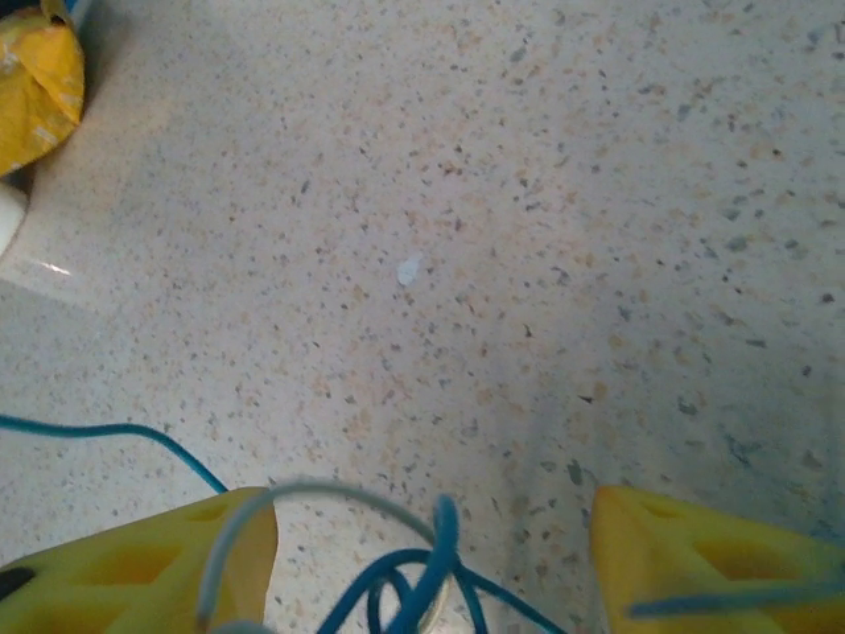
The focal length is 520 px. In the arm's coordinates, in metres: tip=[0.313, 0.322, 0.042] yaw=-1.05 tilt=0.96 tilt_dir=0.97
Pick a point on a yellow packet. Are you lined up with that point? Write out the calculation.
Yellow packet: at (42, 69)
Where the gripper would land if lowered straight down: (501, 516)
Error right in the picture ≈ -0.266 m
Error up in the picture ≈ 0.253 m
Picture right, in the arm's axes = (cos(yaw), sin(yaw)) = (cos(-1.05), sin(-1.05)) = (0.498, -0.867)
Picture up, in the arm's axes = (-sin(yaw), cos(yaw)) = (0.867, 0.498)
Move = error right * picture right + error up * picture up = -0.266 * (0.498, -0.867) + 0.253 * (0.867, 0.498) = (0.087, 0.357) m
Target = tip + move = (0.313, 0.322) + (0.087, 0.357) = (0.400, 0.679) m
Length of the move = sqrt(0.087^2 + 0.357^2) = 0.367 m
Lined up (within 0.02 m)? 0.367 >= 0.02, so no
